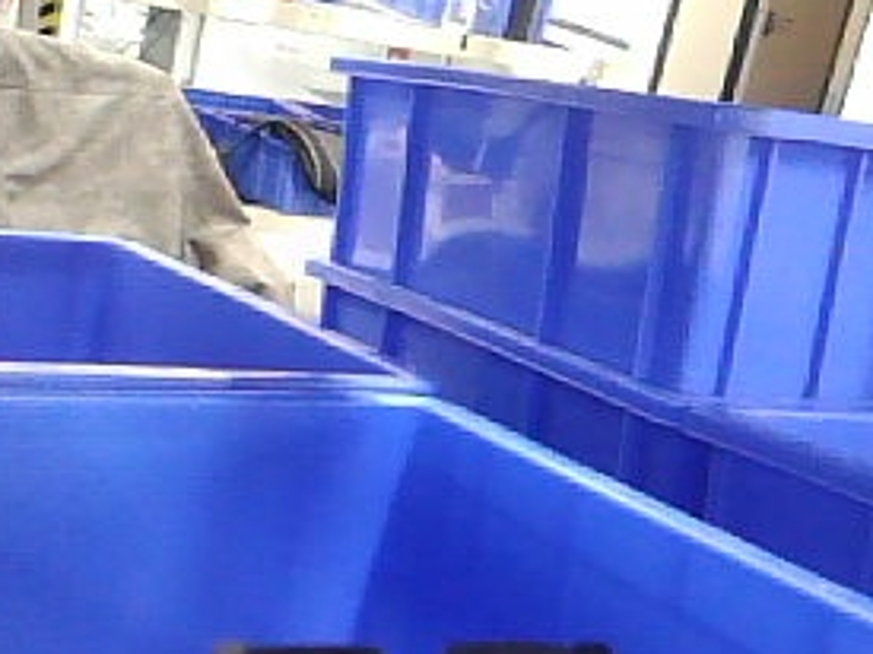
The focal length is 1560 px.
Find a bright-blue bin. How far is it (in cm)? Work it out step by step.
Pixel: (709, 249)
Endpoints: (709, 394), (745, 108)
Size in pixels = sqrt((745 - 709)**2 + (394 - 108)**2) = 288 px
Real size ~ 15.5 cm
Depth = focal length * real size / size in pixels = 1560 * 15.5 / 288 = 84.0 cm
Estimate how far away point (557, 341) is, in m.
0.94
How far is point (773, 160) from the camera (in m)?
0.83
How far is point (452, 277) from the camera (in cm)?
104.7
